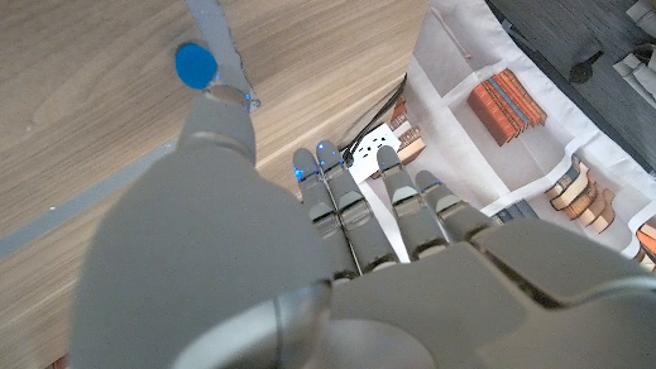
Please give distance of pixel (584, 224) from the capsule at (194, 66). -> 57 centimetres
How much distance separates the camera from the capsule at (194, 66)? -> 19 centimetres
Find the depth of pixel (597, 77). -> 113 centimetres
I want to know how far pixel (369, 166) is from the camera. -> 48 centimetres
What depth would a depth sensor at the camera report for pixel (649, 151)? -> 108 centimetres
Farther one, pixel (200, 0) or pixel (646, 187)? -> pixel (646, 187)
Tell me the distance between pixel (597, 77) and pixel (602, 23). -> 20 centimetres
